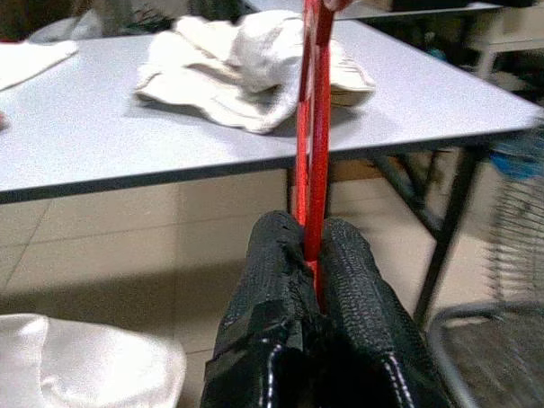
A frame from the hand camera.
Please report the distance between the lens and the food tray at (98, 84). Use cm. not visible
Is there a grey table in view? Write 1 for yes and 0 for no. 1
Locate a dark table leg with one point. (450, 219)
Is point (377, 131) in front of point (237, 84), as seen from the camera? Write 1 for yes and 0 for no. 1
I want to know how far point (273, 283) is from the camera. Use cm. 6.4cm
